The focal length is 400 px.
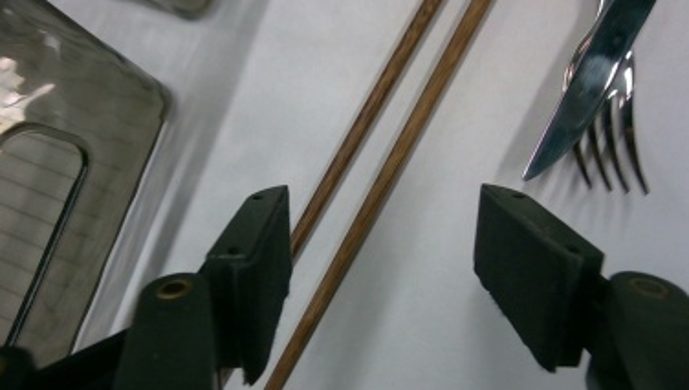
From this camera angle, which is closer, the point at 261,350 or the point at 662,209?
the point at 261,350

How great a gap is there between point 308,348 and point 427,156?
8.4 cm

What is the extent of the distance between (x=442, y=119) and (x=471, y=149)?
0.02m

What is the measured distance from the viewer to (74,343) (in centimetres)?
15.9

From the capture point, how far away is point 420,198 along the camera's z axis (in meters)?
0.15

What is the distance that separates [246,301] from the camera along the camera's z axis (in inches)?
2.71

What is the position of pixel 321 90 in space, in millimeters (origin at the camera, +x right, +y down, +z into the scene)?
(-9, -42, 160)

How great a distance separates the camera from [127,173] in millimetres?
155

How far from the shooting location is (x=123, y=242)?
0.536ft

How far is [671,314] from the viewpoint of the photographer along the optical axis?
0.197 ft

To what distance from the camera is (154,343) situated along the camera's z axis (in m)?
0.05

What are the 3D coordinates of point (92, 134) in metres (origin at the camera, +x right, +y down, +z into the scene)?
(-0.084, -0.020, 0.133)

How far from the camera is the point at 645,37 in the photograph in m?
0.14

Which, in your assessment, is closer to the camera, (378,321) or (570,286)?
(570,286)

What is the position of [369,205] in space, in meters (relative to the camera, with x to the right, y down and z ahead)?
(0.009, 0.004, 0.150)

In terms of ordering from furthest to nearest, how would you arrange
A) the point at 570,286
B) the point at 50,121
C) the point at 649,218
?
the point at 649,218, the point at 50,121, the point at 570,286

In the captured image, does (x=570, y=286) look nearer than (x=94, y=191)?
Yes

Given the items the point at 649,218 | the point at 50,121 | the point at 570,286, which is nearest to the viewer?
the point at 570,286

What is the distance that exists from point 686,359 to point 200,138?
161 millimetres

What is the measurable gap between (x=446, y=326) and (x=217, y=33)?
15.0cm

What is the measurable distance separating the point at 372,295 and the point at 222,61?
0.375 ft

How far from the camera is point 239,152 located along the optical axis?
162 mm

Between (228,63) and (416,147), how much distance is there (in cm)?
8.7
